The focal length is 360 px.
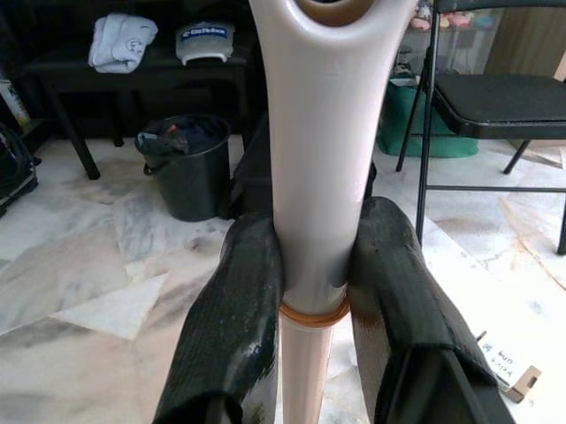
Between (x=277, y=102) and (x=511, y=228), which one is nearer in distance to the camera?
(x=277, y=102)

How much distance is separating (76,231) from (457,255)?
3.727 feet

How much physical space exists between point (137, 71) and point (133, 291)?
2.042 feet

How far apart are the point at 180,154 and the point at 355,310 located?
0.972 metres

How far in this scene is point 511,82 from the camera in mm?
960

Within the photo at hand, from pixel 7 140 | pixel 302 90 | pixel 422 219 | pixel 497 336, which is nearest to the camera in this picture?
pixel 302 90

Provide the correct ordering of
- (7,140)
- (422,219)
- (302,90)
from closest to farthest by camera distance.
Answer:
(302,90) → (422,219) → (7,140)

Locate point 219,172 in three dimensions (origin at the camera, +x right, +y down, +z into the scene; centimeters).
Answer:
(-19.6, -11.4, 105.3)

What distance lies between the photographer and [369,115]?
67 millimetres

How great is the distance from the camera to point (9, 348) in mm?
828

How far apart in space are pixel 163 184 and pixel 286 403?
97.6 cm

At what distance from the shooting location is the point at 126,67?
100.8 cm

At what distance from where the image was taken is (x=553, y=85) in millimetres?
949

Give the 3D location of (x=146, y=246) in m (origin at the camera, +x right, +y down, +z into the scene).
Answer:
(-0.411, 0.105, 1.044)

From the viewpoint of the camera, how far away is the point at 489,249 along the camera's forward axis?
98.7 centimetres

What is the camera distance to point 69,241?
3.511 ft

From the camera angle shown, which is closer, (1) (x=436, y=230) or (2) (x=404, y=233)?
(2) (x=404, y=233)

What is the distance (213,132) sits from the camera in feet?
3.495

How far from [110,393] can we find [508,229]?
1125 millimetres

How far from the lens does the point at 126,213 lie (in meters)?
1.164

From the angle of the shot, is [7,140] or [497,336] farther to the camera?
[7,140]

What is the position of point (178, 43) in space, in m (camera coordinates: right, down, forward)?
(-0.317, -0.494, 1.040)

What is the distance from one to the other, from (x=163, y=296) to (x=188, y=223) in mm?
269
